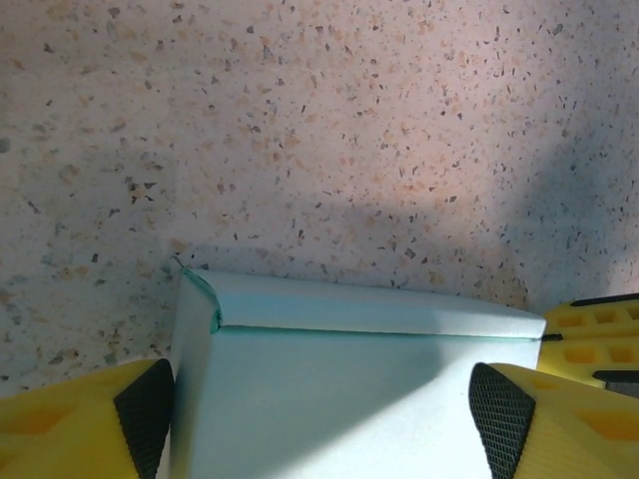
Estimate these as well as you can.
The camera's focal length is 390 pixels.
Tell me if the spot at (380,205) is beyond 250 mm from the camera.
No.
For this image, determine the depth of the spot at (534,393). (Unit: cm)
Looks like 7.2 cm.
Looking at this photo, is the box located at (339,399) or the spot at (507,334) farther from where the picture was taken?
The spot at (507,334) is farther.
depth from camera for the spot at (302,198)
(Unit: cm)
12.1 cm from the camera.
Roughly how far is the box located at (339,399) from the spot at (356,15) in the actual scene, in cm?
About 11.3 cm apart.
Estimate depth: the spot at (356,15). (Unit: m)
Maybe 0.122 m.
